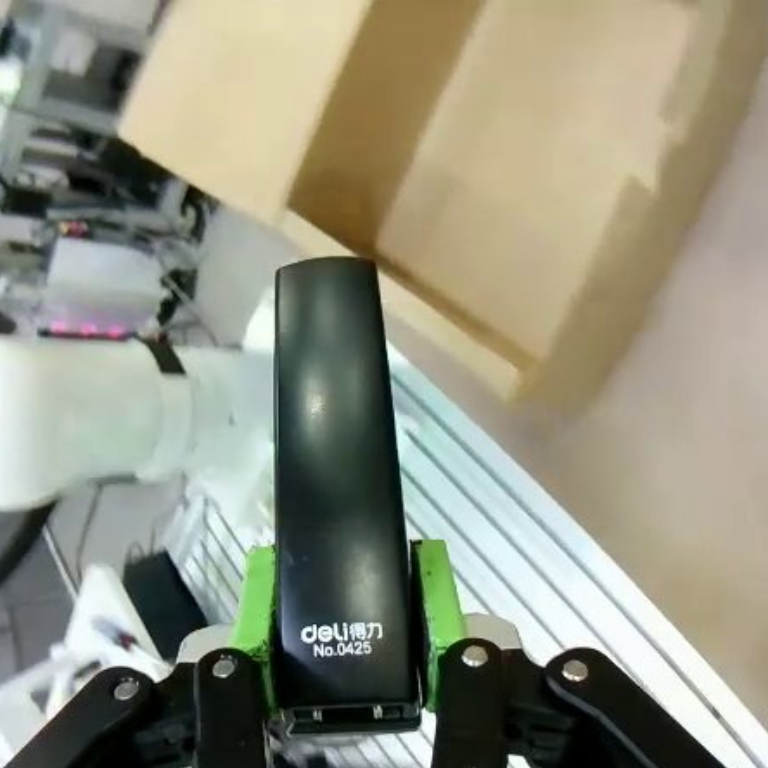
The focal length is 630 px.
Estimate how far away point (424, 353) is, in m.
0.389
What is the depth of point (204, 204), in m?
2.091
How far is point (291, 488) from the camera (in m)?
0.136
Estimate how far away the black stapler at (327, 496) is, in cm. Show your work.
Real size ≈ 2.7 cm
Edges: (276, 498), (402, 494)
Size in pixels = √((402 - 276)² + (498 - 494)²) = 126 px
Depth = focal length · real size / size in pixels = 630 · 2.7 / 126 = 13.5 cm
